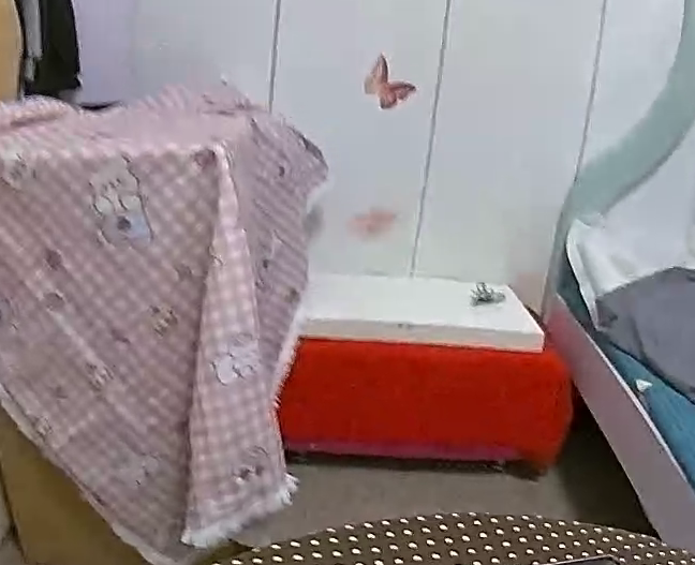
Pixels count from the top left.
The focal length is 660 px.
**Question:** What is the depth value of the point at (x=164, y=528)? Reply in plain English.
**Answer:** 1.01 m or so.

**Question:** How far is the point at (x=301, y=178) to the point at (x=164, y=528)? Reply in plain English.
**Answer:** Straight line: 0.76 m.

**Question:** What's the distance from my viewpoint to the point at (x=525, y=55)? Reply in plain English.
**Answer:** It's about 1.54 m away.

